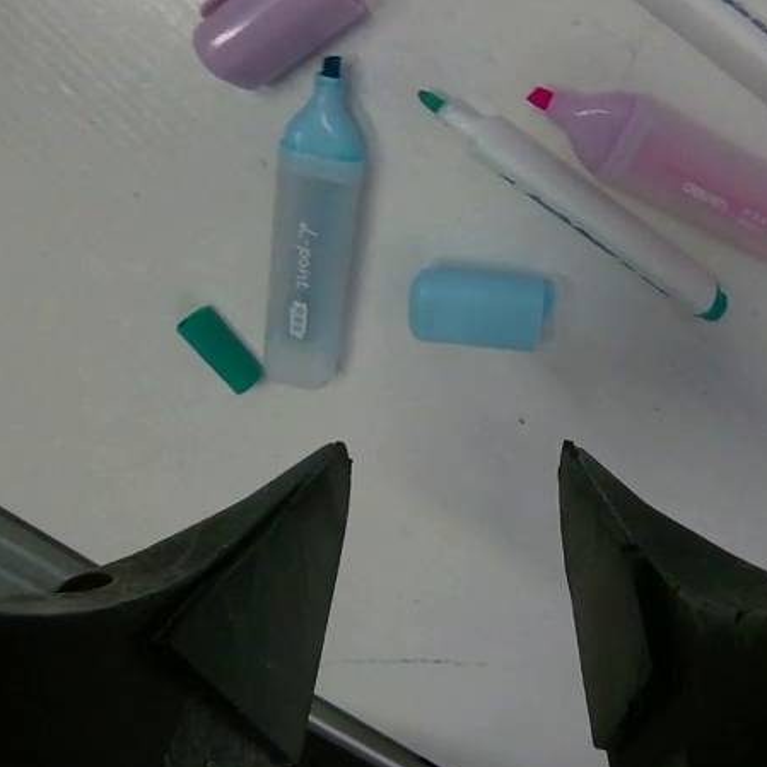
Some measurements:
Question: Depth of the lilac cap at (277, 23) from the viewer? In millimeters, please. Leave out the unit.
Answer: 161

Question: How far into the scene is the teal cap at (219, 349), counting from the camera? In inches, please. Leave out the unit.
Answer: 8.8

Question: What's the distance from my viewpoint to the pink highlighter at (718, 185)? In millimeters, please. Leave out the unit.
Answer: 184

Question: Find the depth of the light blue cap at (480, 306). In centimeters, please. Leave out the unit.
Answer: 20.2

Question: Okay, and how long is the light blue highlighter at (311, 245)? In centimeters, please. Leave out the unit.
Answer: 10.2

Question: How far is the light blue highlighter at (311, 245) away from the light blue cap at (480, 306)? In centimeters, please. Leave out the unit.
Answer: 5.3

